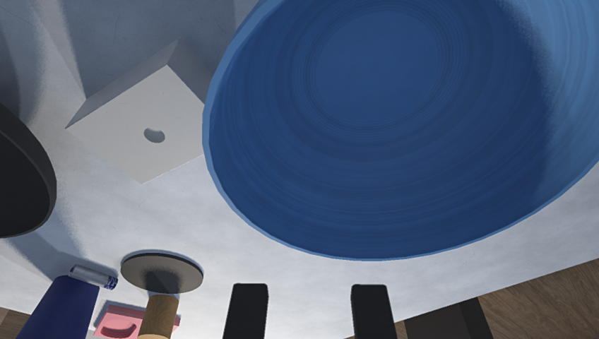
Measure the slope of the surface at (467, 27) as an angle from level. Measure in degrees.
42
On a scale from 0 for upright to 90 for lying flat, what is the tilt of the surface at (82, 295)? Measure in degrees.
6
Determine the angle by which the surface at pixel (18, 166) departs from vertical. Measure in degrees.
60
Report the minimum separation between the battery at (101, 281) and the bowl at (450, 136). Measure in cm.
29.4
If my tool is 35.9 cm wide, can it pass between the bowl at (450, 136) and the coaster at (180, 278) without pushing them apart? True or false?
False.
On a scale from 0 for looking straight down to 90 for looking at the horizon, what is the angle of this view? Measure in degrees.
45
